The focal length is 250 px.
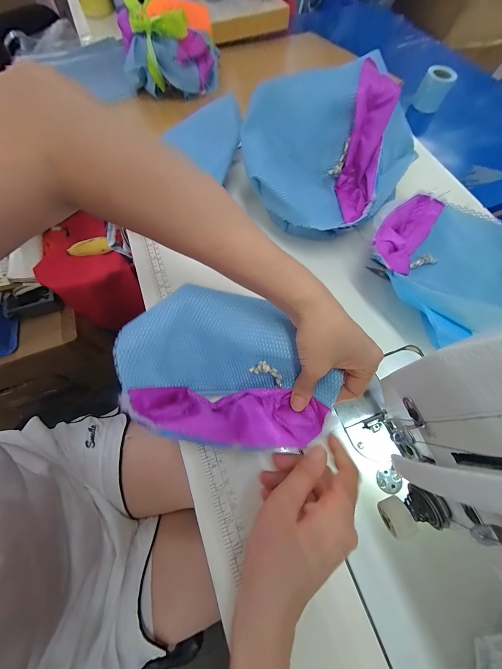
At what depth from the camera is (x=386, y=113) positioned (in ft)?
0.98

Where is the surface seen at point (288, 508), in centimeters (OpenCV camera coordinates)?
(2.9, 13.5, 19.6)

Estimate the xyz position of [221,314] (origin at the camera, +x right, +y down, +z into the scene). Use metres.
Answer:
(-0.030, -0.020, 0.255)

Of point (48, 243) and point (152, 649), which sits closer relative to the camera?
point (152, 649)

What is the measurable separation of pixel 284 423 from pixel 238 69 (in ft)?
3.20

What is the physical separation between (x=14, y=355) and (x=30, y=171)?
1.838 feet

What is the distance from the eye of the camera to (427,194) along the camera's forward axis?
34.8 centimetres

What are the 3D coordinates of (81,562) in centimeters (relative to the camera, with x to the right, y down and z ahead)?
(-21.5, 29.0, 32.1)

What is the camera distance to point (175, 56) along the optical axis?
0.47m

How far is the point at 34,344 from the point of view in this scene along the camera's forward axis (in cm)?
54.8

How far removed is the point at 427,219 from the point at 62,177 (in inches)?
16.58

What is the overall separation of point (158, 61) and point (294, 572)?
76.4 cm

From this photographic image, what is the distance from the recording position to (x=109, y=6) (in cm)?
66.2

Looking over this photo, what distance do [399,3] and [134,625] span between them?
1991mm

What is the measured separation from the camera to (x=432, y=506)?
14.5 centimetres

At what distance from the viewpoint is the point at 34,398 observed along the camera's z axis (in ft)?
2.22

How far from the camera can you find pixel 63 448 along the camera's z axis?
0.41m

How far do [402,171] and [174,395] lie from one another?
0.40 m

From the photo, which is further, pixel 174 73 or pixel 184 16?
pixel 174 73

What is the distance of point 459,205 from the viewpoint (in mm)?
348

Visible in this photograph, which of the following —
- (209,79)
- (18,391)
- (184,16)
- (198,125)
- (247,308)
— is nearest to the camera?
(247,308)

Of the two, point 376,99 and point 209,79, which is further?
point 209,79

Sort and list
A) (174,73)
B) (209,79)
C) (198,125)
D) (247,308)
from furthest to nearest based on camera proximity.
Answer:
(209,79) → (174,73) → (198,125) → (247,308)
